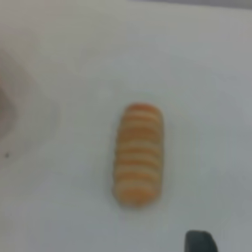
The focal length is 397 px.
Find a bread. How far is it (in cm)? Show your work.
Location: (139, 155)
Endpoints: (136, 206), (141, 103)
Apparent span = sqrt((141 - 136)^2 + (206 - 103)^2) = 103 px
Actual span ≈ 14.1 cm
Distance from the camera = focal length * actual span / apparent span = 397 * 14.1 / 103 = 54.3 cm
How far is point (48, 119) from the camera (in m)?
0.581
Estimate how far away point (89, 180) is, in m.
0.531
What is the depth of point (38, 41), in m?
0.661
